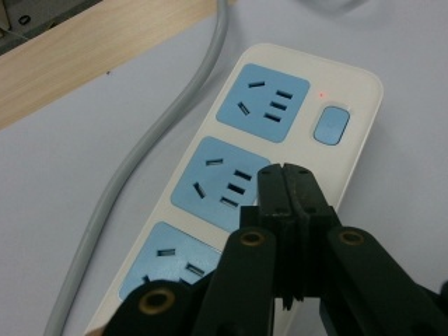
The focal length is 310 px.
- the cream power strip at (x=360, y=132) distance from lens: 12.8 centimetres.
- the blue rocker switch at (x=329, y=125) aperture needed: 1.1 centimetres.
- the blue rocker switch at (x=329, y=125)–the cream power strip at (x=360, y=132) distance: 1.3 centimetres.
